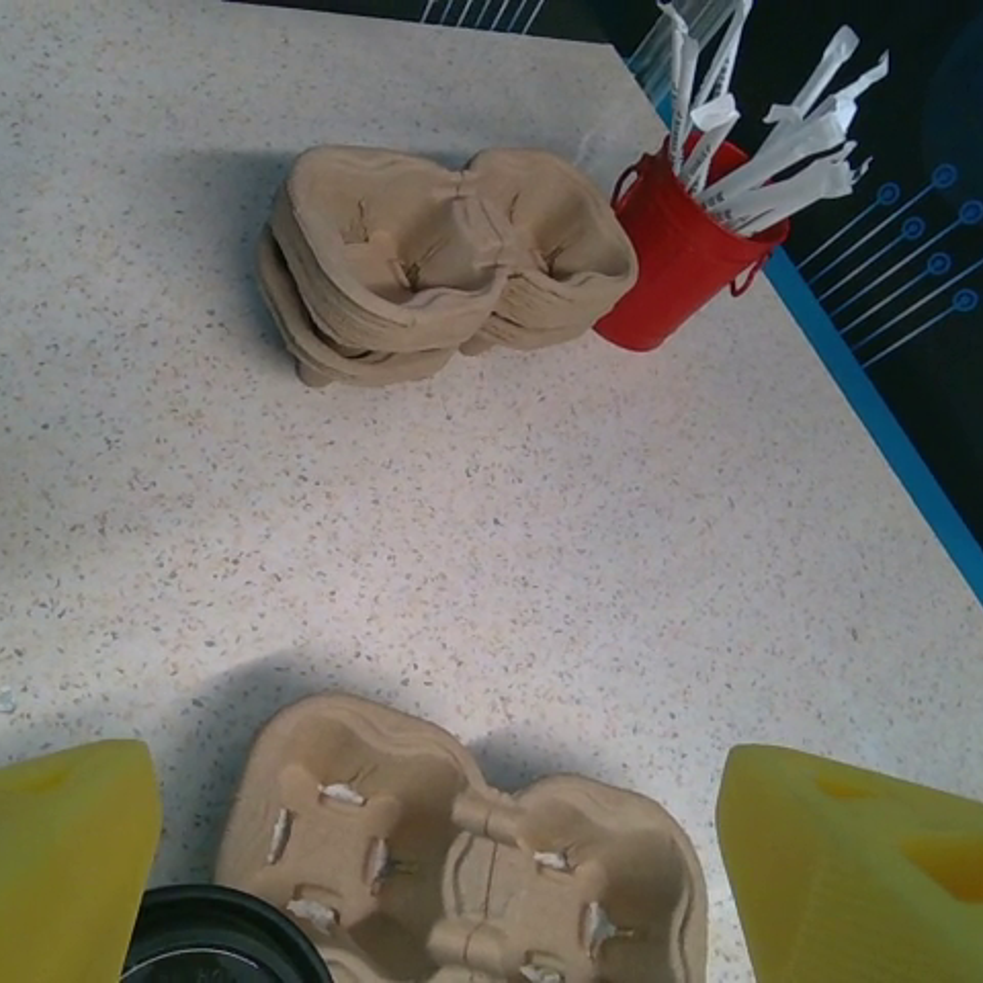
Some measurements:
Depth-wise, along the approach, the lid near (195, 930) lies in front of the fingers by 2.3 inches.
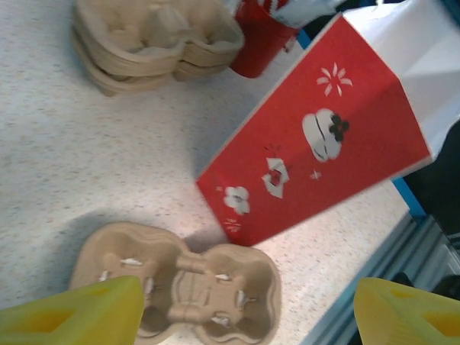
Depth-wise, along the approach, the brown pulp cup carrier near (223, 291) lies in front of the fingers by 7.2 inches.
